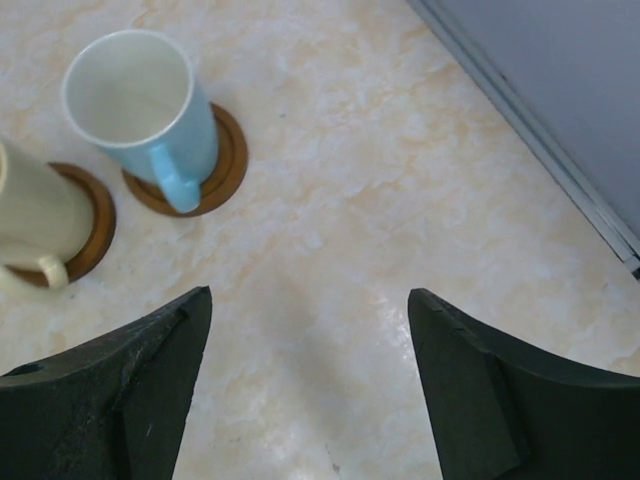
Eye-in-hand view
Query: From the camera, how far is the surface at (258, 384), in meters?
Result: 0.299
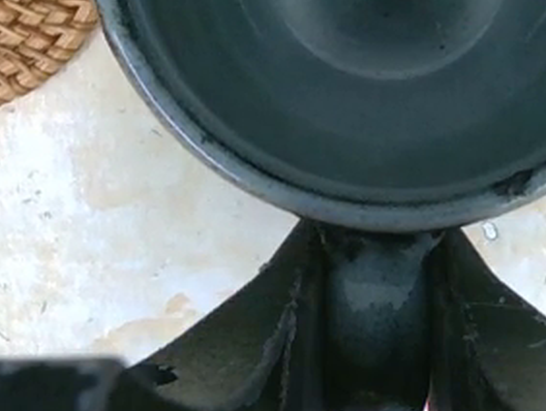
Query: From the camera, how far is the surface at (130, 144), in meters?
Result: 0.202
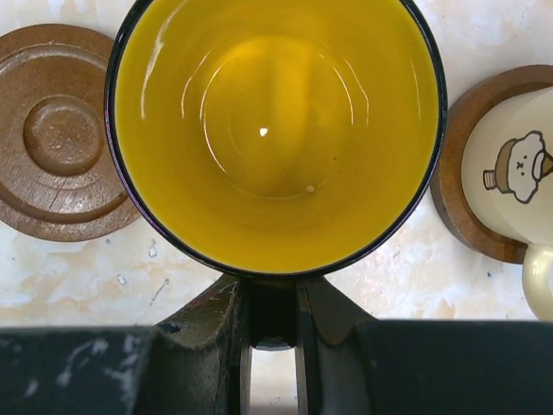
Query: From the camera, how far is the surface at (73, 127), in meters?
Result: 0.192
